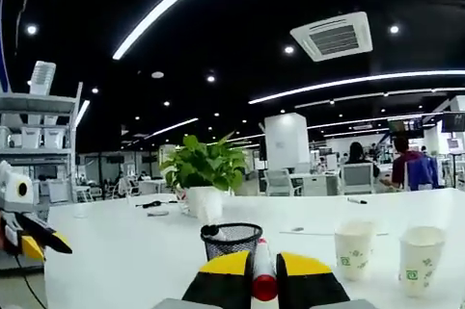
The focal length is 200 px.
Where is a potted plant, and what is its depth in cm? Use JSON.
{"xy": [200, 167], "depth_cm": 72.4}
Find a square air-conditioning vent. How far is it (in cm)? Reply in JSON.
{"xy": [343, 35], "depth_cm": 198.8}
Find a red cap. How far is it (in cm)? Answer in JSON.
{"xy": [264, 285], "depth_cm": 8.7}
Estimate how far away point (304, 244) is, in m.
0.435
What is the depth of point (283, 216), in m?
0.732
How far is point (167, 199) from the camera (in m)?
1.334
